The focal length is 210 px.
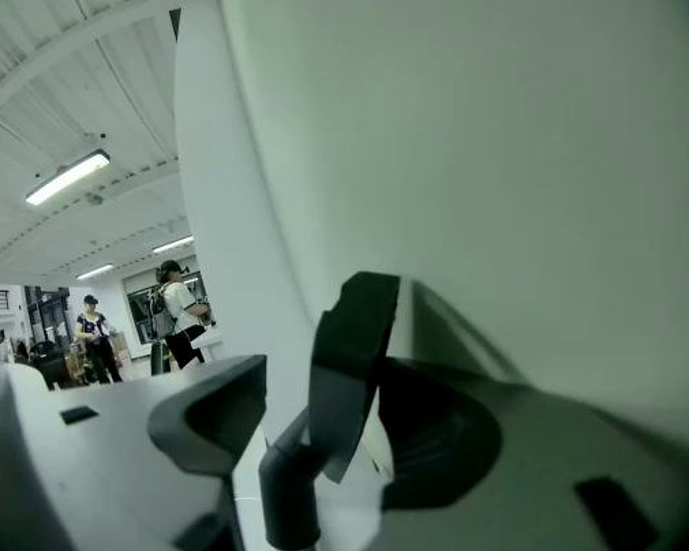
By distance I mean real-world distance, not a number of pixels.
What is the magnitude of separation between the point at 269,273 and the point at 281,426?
0.328m

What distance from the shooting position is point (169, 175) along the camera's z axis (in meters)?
1.921

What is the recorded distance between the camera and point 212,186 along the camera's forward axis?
358mm

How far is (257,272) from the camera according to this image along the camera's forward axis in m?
0.381

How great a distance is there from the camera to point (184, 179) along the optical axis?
1.117 ft

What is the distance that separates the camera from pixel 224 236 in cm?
36.5

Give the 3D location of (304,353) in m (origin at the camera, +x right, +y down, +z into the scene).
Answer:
(-0.077, 0.159, 0.400)

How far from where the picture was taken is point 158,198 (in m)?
2.506

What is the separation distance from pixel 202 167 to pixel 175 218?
4645 mm

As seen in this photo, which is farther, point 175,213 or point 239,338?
point 175,213

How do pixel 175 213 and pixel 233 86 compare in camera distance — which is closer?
pixel 233 86

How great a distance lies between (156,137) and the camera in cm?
141.0

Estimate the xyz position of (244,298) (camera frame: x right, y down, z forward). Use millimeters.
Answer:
(-192, 47, 374)

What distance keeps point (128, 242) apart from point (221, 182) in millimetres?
5297

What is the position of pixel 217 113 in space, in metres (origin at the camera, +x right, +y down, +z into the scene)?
(-0.308, -0.397, 0.358)

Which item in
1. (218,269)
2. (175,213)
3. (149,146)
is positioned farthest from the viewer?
(175,213)

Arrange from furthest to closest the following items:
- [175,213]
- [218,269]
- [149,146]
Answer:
[175,213], [149,146], [218,269]

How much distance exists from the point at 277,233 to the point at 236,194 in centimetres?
12.6

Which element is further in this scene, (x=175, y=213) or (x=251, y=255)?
(x=175, y=213)

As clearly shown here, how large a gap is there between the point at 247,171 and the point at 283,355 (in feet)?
1.299

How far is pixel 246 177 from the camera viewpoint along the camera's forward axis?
0.379 meters

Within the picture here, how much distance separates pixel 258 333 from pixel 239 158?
0.379 m

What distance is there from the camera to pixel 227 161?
367 millimetres
